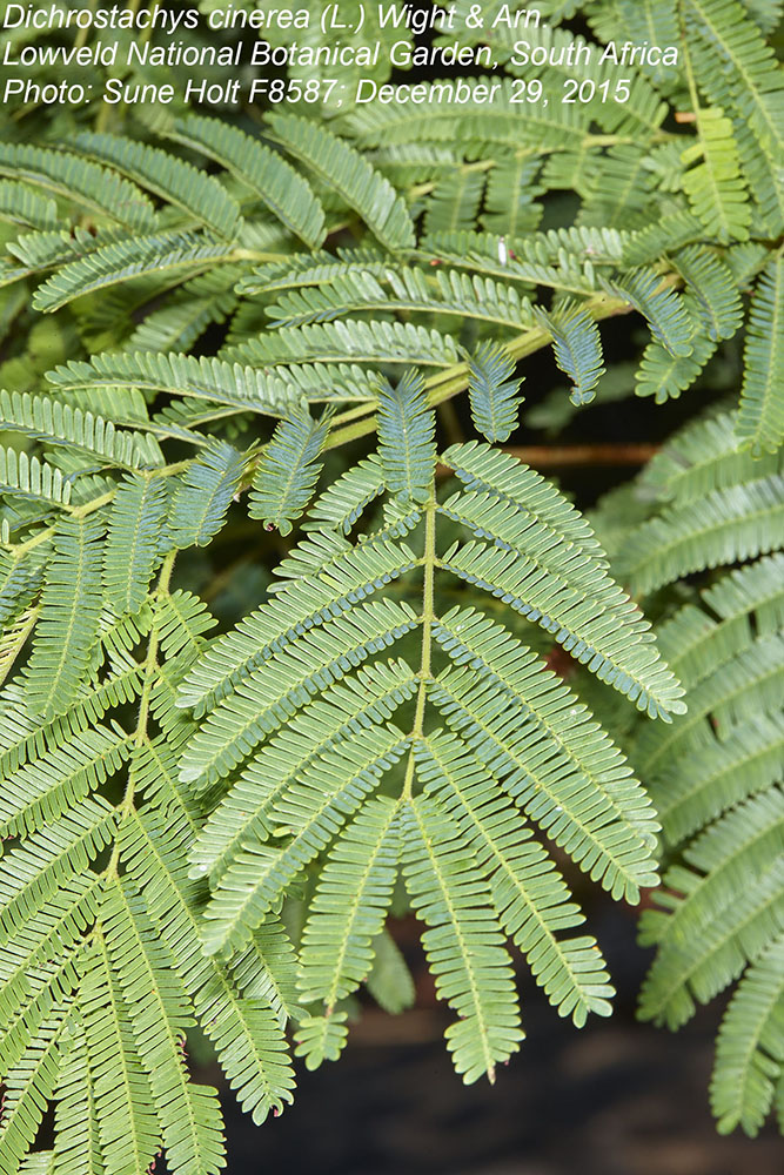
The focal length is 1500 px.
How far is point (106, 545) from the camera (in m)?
0.249
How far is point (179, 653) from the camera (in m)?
0.248
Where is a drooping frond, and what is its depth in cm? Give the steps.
Pixel: (461, 940)
Opposite edges: (423, 797), (494, 1079)
Size in the image = √((494 − 423)² + (1079 − 797)²) = 291 px
Physical size ≈ 4.3 cm
Depth = focal length × physical size / size in the image = 1500 × 4.3 / 291 = 22.2 cm
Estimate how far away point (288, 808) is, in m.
0.227
